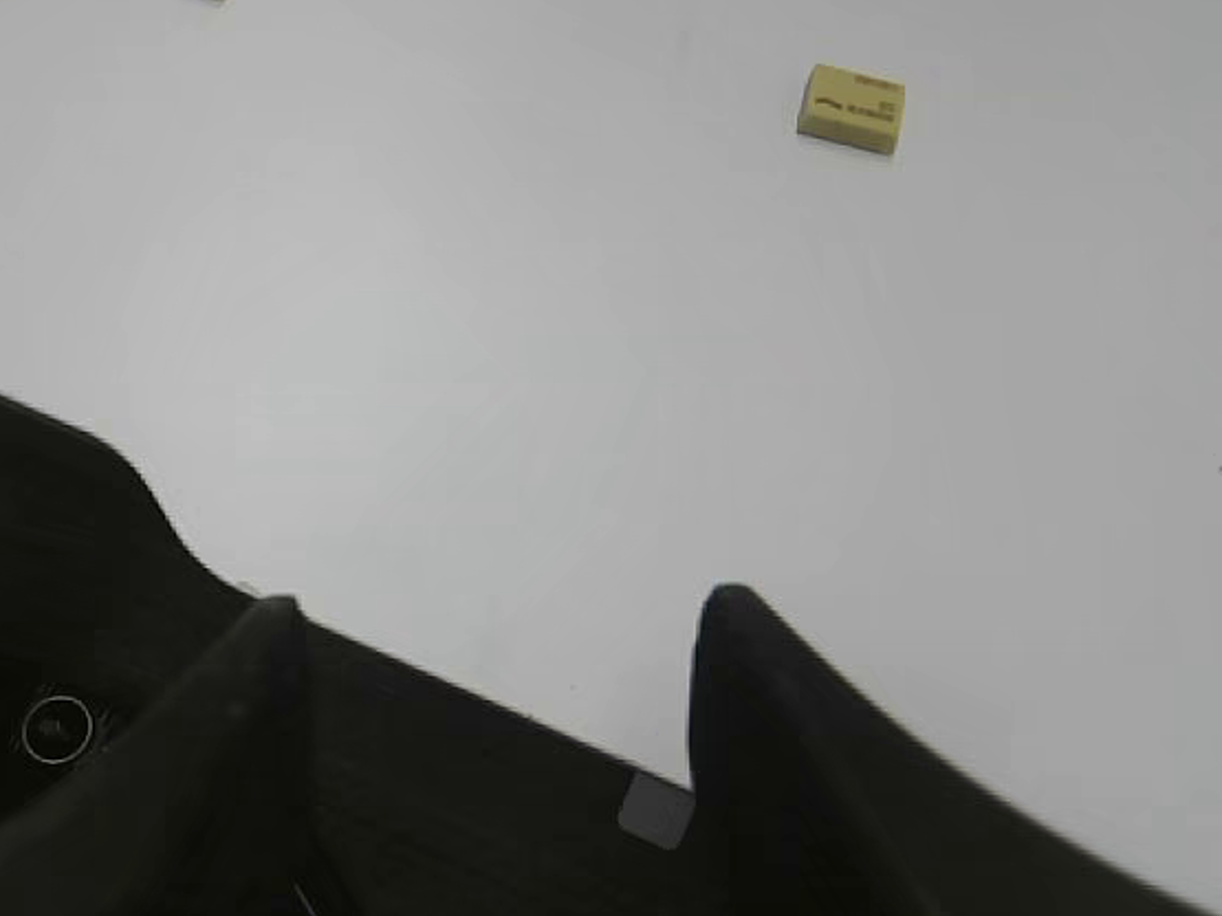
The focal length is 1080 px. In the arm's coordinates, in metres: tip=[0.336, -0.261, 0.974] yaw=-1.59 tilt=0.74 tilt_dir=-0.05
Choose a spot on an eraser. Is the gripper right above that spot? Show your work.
Eraser: pixel (853, 108)
Spot straight below the gripper: (467, 779)
Gap right in the image: about 0.124 m
Gap up in the image: about 0.202 m
Image right, in the arm's axes = (cos(yaw), sin(yaw)) = (cos(-1.59), sin(-1.59)) = (-0.019, -1.000)
Image up, in the arm's axes = (-sin(yaw), cos(yaw)) = (1.000, -0.019)
Move = gap right * image right + gap up * image up = 0.124 * (-0.019, -1.000) + 0.202 * (1.000, -0.019) = (0.200, -0.128) m
Goal = tip + move = (0.336, -0.261) + (0.200, -0.128) = (0.536, -0.389) m
Length of the move = sqrt(0.200^2 + (-0.128)^2) = 0.237 m
Lined up (within 0.02 m)? 0.237 >= 0.02, so no
